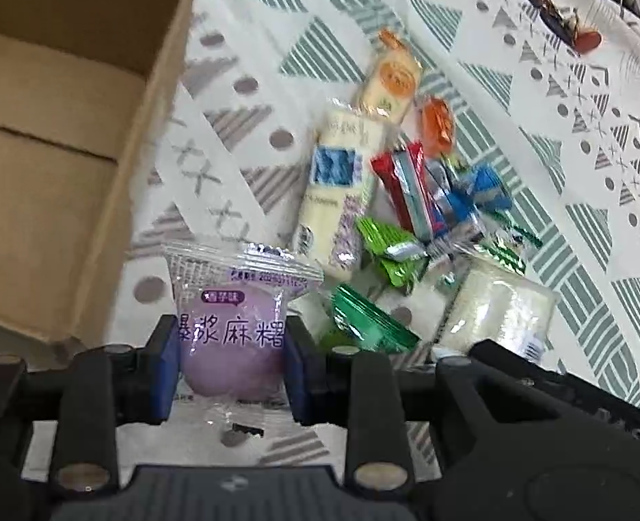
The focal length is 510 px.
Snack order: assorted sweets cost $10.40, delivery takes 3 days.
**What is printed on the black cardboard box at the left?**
The box is brown, not black, and no print is visible on it.

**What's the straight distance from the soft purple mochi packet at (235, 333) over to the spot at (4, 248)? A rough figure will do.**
17 centimeters

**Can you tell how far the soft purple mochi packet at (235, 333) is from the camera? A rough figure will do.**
13 centimeters

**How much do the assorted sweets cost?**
The assorted sweets cost $10.40.

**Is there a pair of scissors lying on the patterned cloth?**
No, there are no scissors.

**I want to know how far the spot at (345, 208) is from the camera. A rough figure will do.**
29 centimeters

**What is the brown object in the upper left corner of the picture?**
Box

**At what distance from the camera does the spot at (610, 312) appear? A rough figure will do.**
39 centimeters

